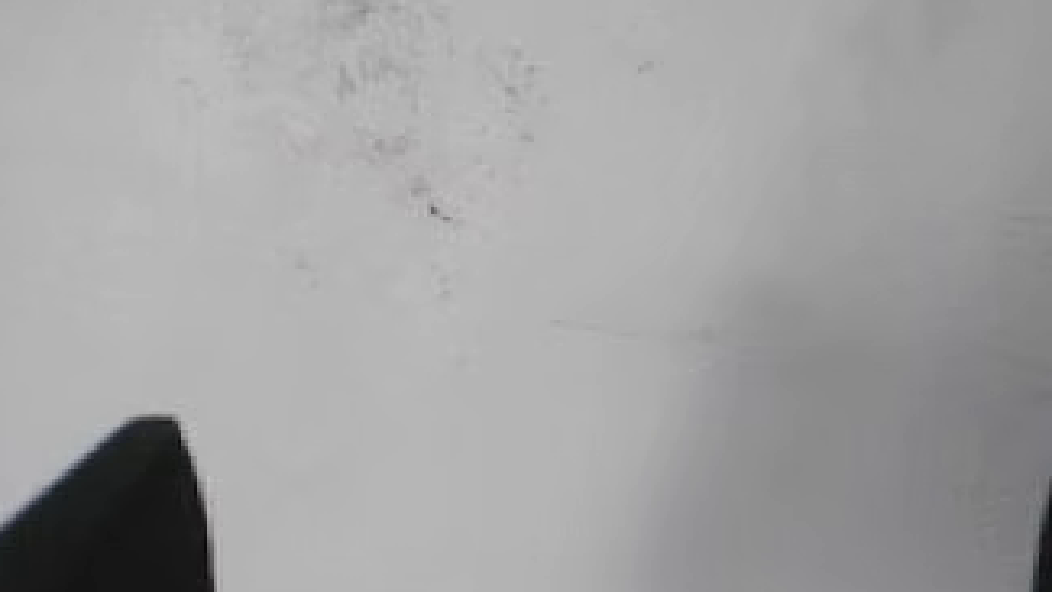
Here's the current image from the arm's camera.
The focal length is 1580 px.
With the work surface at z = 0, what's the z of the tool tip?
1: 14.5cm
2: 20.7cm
2: 20.7cm
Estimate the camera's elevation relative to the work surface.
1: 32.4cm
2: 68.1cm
1: 32.4cm
